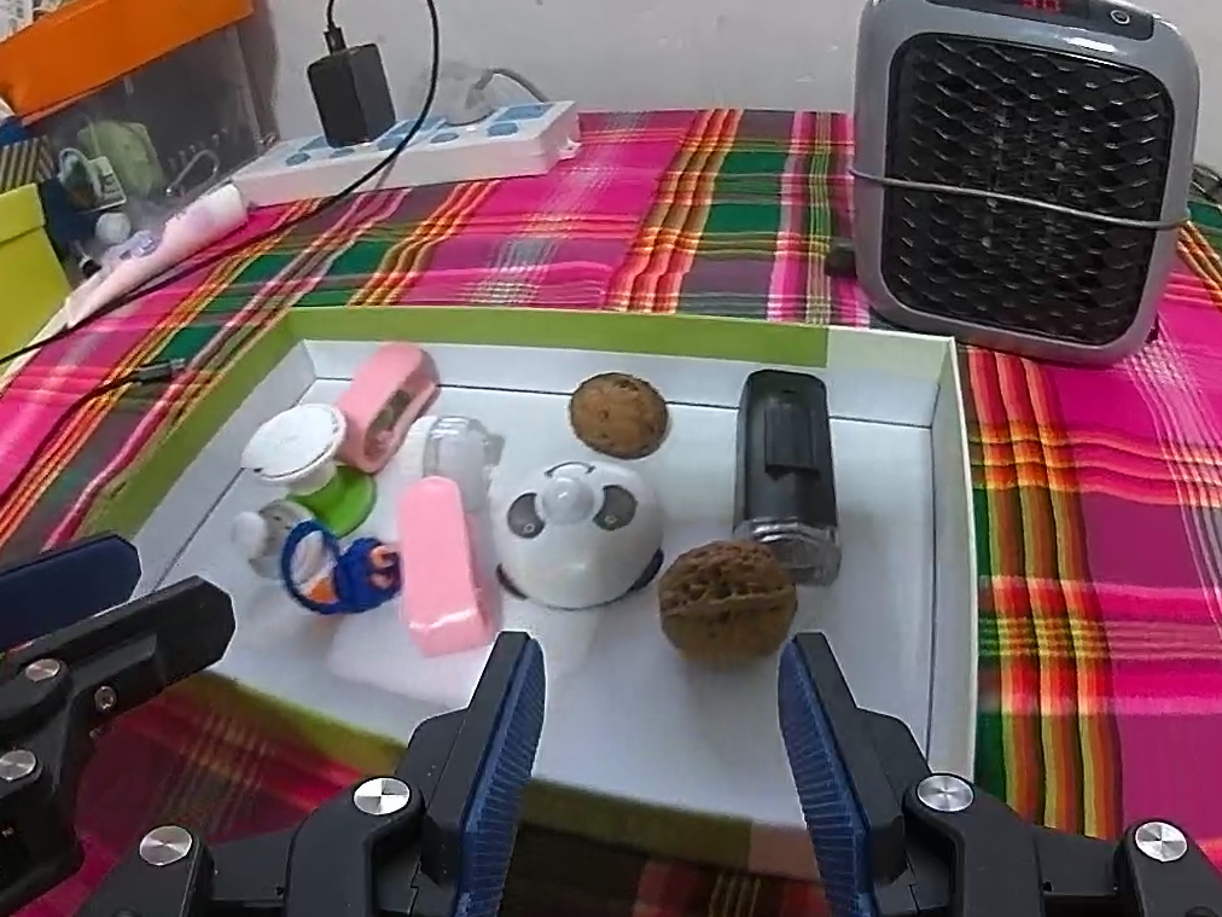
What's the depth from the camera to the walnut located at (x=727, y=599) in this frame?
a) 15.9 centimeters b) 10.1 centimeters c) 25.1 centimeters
a) 15.9 centimeters

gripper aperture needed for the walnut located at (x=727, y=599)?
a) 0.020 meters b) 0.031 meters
b) 0.031 meters

